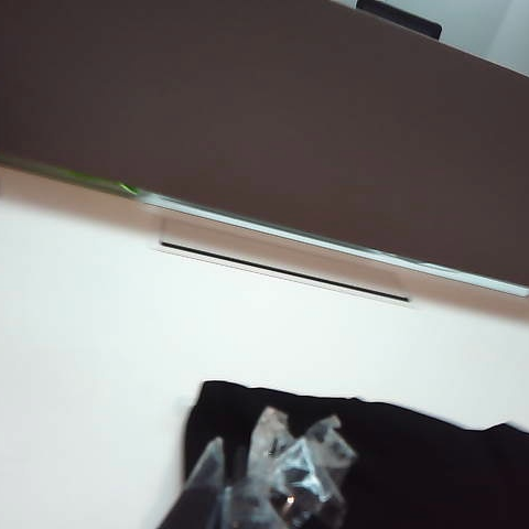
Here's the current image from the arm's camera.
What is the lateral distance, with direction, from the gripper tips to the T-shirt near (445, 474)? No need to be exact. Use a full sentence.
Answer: The off-center distance of the T-shirt near (445, 474) from the gripper centerline is 0.15 metres right.
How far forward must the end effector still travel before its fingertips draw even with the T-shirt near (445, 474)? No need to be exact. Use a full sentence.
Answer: To be level with the T-shirt near (445, 474), the gripper must still advance 0.22 metres.
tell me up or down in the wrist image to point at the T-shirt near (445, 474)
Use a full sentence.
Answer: As shown by the wrist cam, the gripper reaches the T-shirt near (445, 474) in aim by moving down.
